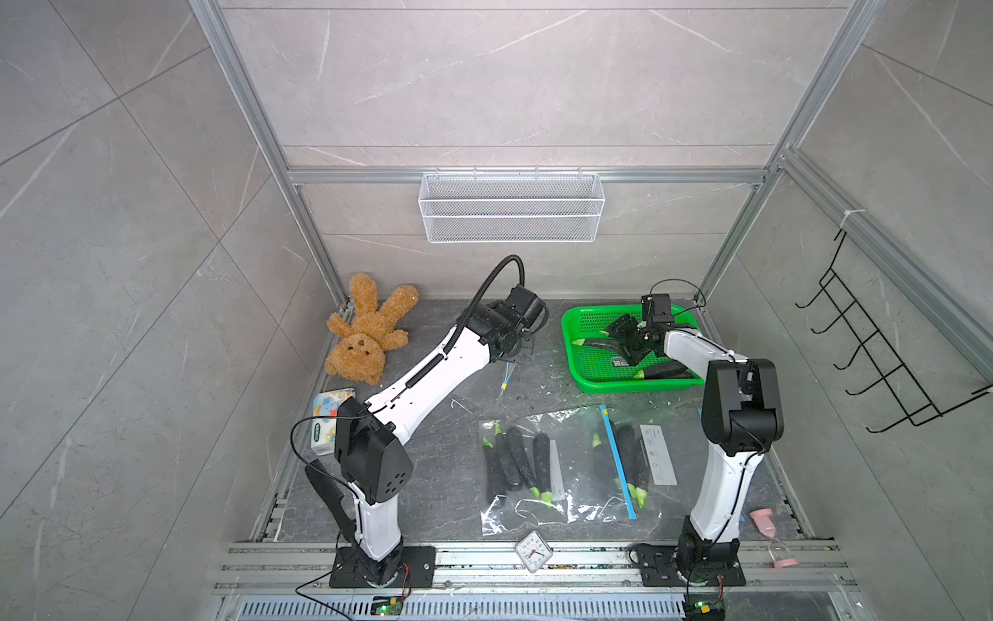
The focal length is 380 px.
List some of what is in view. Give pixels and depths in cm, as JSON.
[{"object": "pink sand timer", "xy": [765, 519], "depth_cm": 79.8}]
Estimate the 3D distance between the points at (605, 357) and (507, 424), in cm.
35.0
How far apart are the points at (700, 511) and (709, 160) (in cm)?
79.7
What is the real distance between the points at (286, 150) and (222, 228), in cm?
27.7
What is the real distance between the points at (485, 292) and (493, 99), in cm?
49.1
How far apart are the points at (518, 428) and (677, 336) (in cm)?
42.9
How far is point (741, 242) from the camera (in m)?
1.08
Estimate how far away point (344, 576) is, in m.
0.74
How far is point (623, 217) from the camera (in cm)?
104.6
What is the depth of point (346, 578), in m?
0.74
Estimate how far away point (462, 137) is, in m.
0.88
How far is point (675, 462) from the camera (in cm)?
88.7
